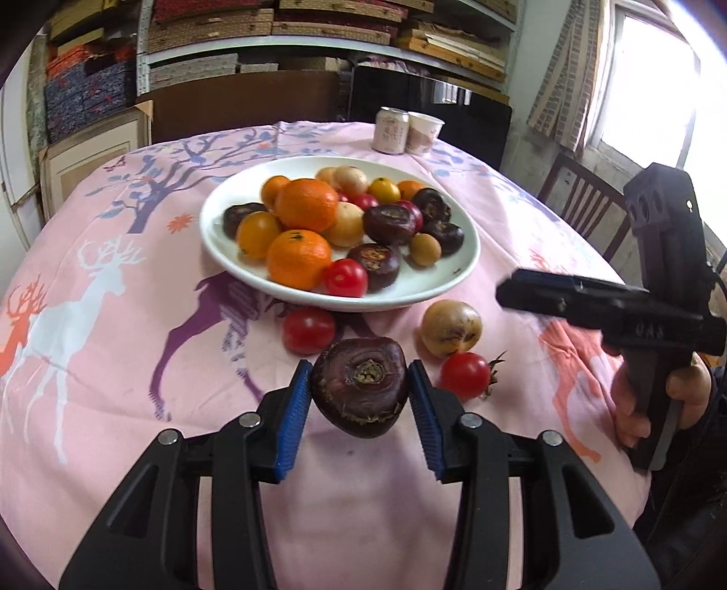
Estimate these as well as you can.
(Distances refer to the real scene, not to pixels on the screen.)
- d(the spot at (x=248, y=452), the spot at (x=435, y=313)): 13.7 centimeters
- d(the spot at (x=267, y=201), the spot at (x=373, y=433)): 22.5 centimeters
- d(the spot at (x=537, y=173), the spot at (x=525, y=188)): 13.5 centimeters
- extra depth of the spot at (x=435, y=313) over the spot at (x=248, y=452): 10.7 centimeters
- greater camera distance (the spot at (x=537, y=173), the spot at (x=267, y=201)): the spot at (x=537, y=173)
